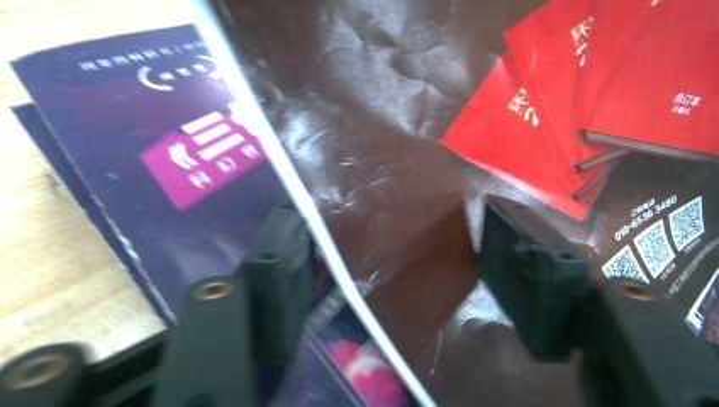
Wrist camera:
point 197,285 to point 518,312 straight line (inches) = 2.5
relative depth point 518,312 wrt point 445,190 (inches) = -0.9
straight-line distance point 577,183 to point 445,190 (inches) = 2.1
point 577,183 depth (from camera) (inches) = 4.8
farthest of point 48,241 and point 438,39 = point 48,241
